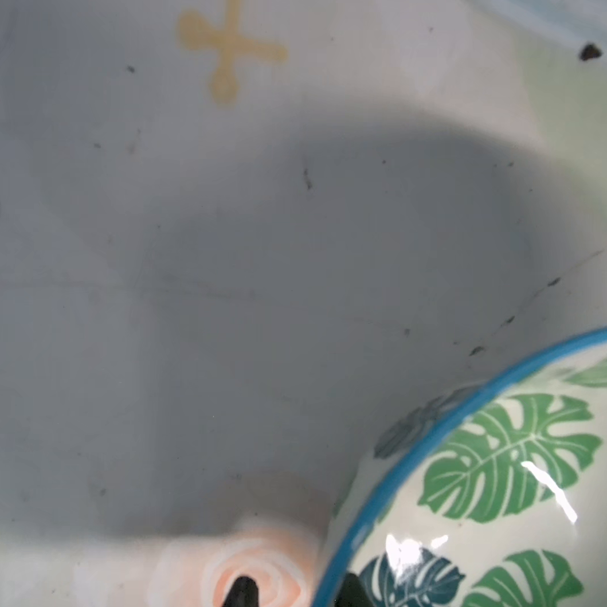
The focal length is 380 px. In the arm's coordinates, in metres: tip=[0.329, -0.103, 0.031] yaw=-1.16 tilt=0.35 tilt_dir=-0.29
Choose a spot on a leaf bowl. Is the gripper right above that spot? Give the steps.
Leaf bowl: at (596, 520)
Where the gripper would land: (284, 530)
Error right in the picture ≈ 0.105 m
Error up in the picture ≈ -0.007 m, after correcting for the viewing angle (in raw pixels, the point is above the landing spot)
Picture right, in the arm's axes = (cos(yaw), sin(yaw)) = (cos(-1.16), sin(-1.16)) = (0.399, -0.917)
Picture up, in the arm's axes = (-sin(yaw), cos(yaw)) = (0.917, 0.399)
Move = error right × picture right + error up × picture up = 0.105 × (0.399, -0.917) + (-0.007) × (0.917, 0.399) = (0.035, -0.099) m
Target = tip + move = (0.329, -0.103) + (0.035, -0.099) = (0.364, -0.202) m
Distance to move = √(0.035² + (-0.099)²) = 0.105 m
Lined up (within 0.02 m)? 0.105 ≥ 0.02, so no
